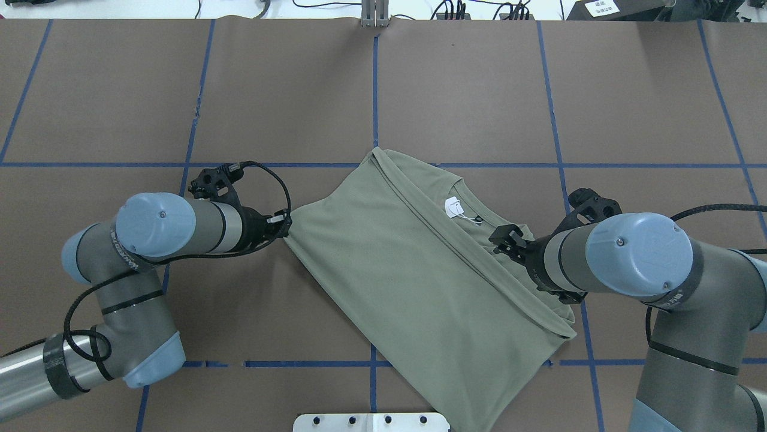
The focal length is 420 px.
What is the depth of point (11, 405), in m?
0.47
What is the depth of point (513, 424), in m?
0.73
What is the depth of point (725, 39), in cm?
103.0
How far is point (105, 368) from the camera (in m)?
0.51
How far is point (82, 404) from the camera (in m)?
0.73
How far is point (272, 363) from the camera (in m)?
0.76
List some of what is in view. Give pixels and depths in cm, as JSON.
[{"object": "aluminium frame post", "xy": [374, 13], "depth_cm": 99.1}, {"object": "black labelled box", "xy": [595, 10], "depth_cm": 109.9}]
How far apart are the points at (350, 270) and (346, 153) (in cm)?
26.3
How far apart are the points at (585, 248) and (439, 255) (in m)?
0.42
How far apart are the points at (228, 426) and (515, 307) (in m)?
0.55
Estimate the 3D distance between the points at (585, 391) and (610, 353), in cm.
8.6
